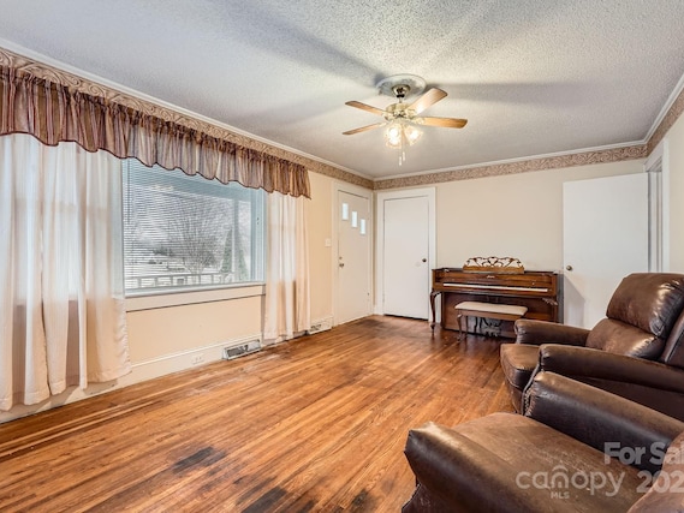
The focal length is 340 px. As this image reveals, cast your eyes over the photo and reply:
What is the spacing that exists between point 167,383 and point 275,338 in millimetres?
1272

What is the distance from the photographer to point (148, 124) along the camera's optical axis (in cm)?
271

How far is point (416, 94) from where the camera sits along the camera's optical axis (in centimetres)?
263

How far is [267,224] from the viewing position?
3.77 meters

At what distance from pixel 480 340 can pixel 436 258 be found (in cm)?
138

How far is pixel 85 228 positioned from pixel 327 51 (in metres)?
2.05

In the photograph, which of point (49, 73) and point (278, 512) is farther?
point (49, 73)

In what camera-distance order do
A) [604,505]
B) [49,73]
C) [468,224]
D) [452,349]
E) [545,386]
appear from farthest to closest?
1. [468,224]
2. [452,349]
3. [49,73]
4. [545,386]
5. [604,505]

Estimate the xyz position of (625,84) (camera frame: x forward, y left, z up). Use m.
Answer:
(2.50, -2.12, 1.28)

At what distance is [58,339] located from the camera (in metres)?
2.24

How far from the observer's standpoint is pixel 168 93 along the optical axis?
8.81 feet

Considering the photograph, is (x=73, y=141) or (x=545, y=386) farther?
(x=73, y=141)

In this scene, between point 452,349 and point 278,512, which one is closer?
point 278,512

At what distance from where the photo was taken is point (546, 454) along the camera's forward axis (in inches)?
42.5

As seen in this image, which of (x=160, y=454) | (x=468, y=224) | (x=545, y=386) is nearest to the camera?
(x=545, y=386)

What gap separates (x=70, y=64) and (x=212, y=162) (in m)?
1.16

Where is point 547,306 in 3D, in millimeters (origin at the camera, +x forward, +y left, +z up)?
(4032, -2475, -609)

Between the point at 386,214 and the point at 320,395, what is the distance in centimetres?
357

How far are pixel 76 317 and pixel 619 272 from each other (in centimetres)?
506

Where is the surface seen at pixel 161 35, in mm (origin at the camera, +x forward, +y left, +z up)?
(1983, 1058, 1299)

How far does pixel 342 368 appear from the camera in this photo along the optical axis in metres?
3.11

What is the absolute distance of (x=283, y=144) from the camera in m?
3.93

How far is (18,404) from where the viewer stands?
2164 millimetres
